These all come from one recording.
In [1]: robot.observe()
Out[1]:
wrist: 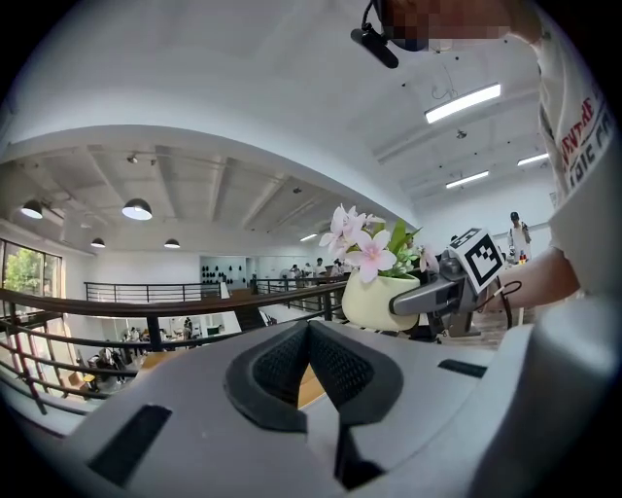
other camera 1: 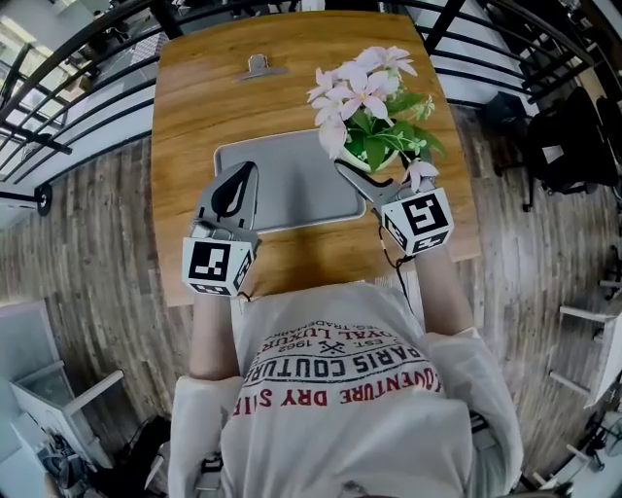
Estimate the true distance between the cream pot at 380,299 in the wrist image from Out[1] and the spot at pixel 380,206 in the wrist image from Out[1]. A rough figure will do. Estimated: 2.7 meters.
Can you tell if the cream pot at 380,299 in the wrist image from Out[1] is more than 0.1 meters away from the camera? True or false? true
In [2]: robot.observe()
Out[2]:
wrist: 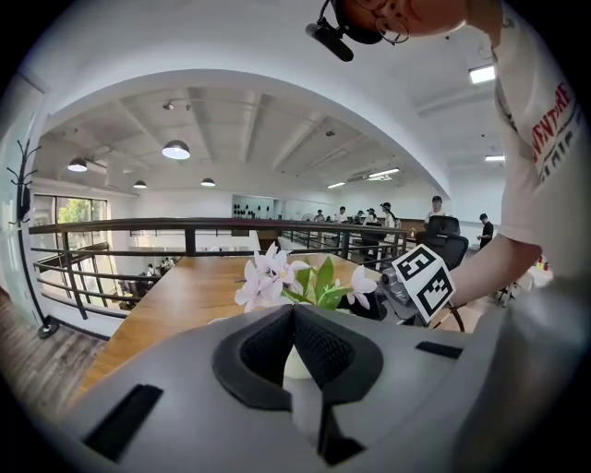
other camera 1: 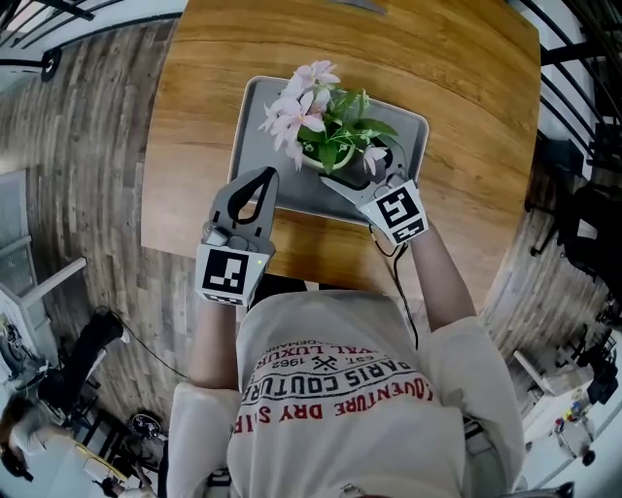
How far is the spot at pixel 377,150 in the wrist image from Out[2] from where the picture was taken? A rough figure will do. I'd estimate 3.6 meters.
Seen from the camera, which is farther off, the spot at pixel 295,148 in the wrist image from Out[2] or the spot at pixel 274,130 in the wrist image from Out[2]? The spot at pixel 295,148 in the wrist image from Out[2], I'd say.
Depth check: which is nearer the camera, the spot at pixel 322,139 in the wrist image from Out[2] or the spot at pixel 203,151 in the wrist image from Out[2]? It looks like the spot at pixel 322,139 in the wrist image from Out[2] is nearer.
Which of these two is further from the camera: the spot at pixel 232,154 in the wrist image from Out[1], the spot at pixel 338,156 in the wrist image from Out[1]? The spot at pixel 338,156 in the wrist image from Out[1], by depth.
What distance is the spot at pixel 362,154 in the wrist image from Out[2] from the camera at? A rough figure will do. The spot at pixel 362,154 in the wrist image from Out[2] sits about 4.1 meters away.
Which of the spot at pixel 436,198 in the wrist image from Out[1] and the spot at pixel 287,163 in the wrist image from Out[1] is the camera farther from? Probably the spot at pixel 436,198 in the wrist image from Out[1].
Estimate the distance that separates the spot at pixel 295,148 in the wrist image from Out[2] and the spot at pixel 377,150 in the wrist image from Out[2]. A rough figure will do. Somewhere around 2.8 meters.
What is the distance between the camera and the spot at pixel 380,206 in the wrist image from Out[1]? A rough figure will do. 2.5 meters from the camera.
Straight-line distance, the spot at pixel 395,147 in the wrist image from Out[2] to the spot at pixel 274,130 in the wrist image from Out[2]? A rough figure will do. Straight line: 3.6 meters.
